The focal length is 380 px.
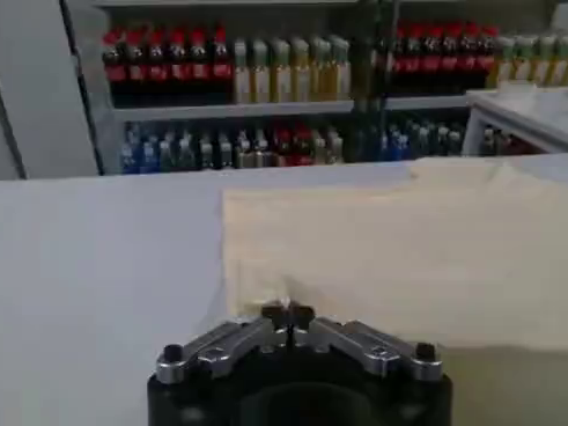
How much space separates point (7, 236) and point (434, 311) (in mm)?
515

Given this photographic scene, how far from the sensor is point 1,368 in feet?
0.98

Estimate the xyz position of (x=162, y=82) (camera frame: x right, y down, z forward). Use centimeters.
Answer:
(-42.5, -45.3, 131.1)

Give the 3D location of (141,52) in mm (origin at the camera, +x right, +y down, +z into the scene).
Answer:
(-478, -536, 1255)

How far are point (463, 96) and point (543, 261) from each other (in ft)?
3.90

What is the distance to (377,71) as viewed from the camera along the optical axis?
1296mm

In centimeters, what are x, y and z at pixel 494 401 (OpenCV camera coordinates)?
(16.1, 14.4, 29.7)

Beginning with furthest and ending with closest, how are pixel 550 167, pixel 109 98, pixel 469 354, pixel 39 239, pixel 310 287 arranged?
pixel 109 98 → pixel 550 167 → pixel 39 239 → pixel 310 287 → pixel 469 354

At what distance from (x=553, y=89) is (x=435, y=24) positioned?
0.49m

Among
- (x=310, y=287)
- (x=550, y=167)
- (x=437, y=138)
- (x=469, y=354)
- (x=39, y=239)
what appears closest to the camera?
(x=469, y=354)

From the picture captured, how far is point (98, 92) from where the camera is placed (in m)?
1.26

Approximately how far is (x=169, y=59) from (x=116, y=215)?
93.3 centimetres

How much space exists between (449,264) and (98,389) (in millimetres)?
377

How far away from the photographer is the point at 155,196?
1.905 feet

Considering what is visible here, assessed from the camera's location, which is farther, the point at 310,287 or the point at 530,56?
the point at 530,56

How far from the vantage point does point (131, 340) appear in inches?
13.09

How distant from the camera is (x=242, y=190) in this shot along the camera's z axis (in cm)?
60.1

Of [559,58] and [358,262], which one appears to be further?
[559,58]

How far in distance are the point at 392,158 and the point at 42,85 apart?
1669mm

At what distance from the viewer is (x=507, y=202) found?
0.59 metres

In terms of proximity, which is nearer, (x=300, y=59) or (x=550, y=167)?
(x=550, y=167)

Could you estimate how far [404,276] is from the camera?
16.73 inches

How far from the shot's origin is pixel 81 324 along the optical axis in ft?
1.14
